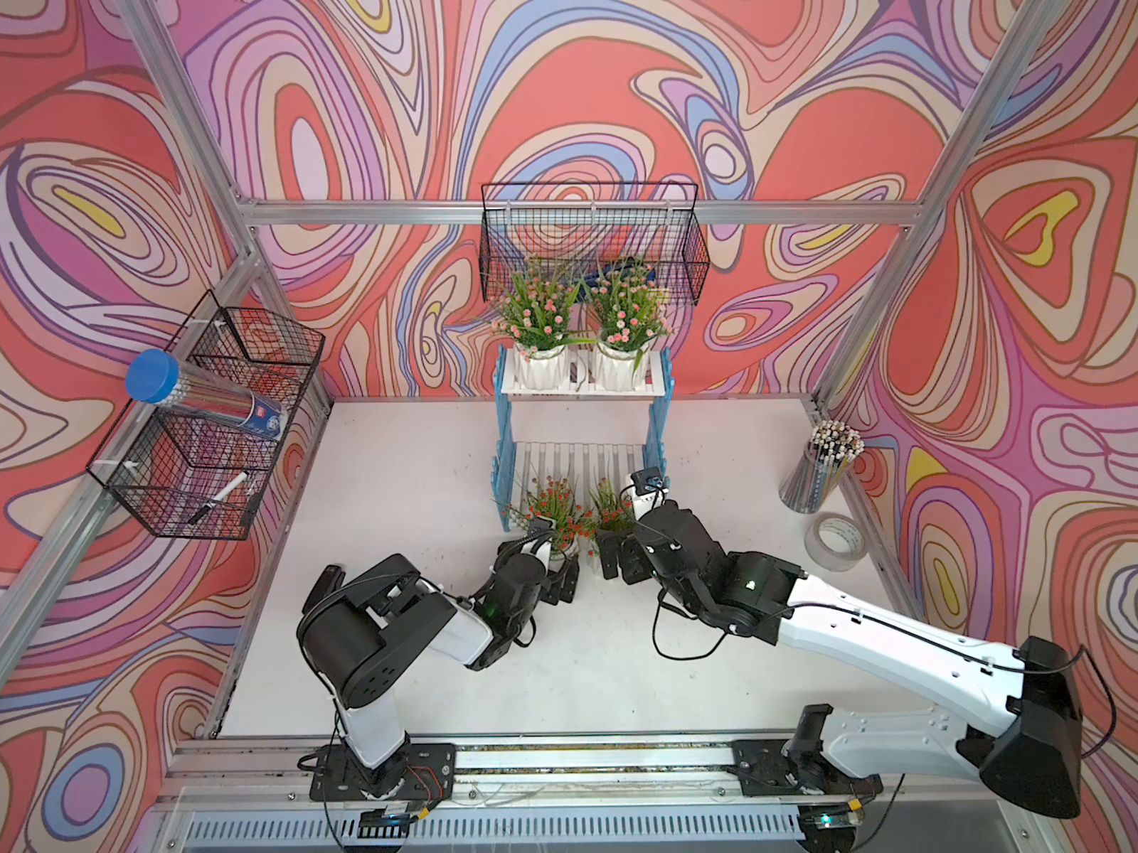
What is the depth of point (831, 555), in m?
0.927
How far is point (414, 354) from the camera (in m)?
1.165
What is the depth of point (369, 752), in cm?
60.2
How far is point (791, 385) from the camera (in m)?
1.260
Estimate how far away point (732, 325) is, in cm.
112.3
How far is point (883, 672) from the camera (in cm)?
46.5
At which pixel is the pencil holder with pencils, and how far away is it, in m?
(832, 448), 0.902 m
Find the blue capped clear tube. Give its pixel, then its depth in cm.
(173, 382), 63.9 cm
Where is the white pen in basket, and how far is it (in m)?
(206, 508), 0.725 m
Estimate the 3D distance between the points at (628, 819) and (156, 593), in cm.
73.1
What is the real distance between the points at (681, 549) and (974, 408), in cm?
62.4
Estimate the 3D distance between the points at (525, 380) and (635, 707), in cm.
54.1
